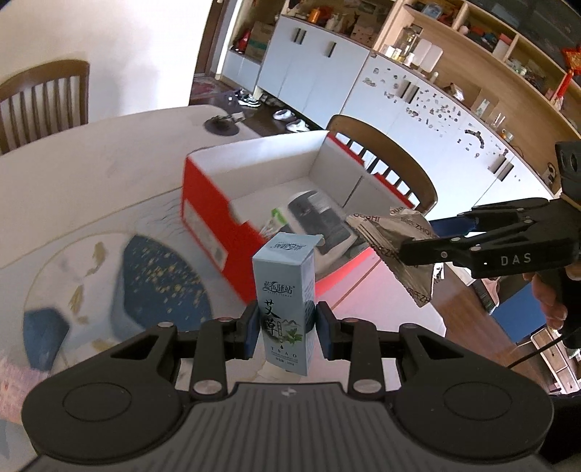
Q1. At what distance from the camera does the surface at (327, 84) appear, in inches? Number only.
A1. 72

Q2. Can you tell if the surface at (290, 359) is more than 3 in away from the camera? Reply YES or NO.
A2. YES.

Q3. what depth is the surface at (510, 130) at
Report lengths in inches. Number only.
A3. 44

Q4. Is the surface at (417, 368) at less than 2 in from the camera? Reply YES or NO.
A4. NO.

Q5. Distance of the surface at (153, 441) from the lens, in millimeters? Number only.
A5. 37

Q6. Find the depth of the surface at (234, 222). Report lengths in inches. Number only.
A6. 10

